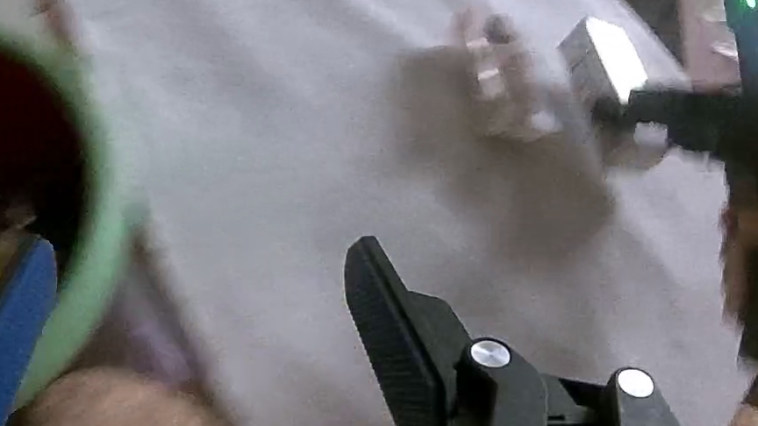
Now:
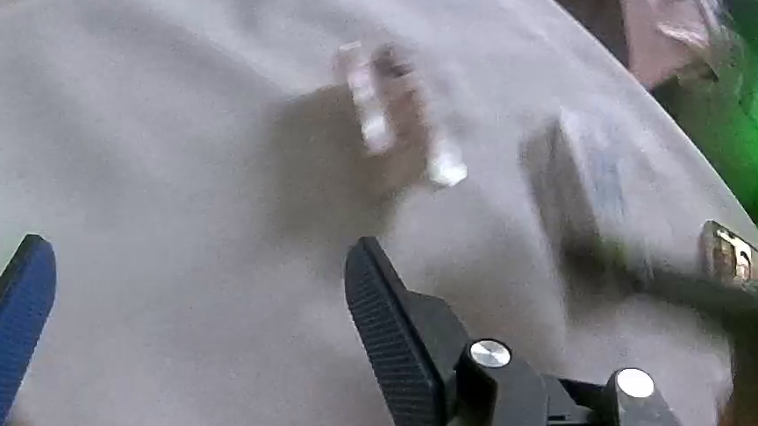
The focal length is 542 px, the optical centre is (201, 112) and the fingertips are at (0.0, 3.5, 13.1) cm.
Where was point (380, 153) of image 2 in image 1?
[492, 99]
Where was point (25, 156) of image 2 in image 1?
[184, 69]
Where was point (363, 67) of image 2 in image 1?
[477, 29]
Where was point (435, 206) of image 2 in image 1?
[530, 154]
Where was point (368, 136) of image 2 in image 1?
[483, 83]
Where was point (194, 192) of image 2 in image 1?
[334, 116]
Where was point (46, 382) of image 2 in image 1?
[205, 268]
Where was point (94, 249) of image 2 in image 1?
[248, 155]
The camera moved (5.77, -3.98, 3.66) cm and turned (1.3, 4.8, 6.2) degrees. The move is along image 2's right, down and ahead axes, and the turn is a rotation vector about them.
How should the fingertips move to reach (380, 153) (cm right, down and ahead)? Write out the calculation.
In image 1: (492, 99)
Lens distortion: too large to triangulate
Estimated depth ≈ 27.7 cm
Right of the camera ≈ 9.6 cm
Down from the camera ≈ 2.2 cm
Offset = (right, down, depth) - fingertips = (9.6, 2.2, 27.7) - (0.0, 3.5, 13.1) = (9.6, -1.3, 14.6) cm
Between the fingers? no
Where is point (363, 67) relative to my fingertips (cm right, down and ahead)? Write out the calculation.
In image 1: (477, 29)
Lens distortion: too large to triangulate
Estimated depth ≈ 31.8 cm
Right of the camera ≈ 9.9 cm
Down from the camera ≈ -2.8 cm
Offset = (right, down, depth) - fingertips = (9.9, -2.8, 31.8) - (0.0, 3.5, 13.1) = (9.9, -6.3, 18.7) cm
Between the fingers? no
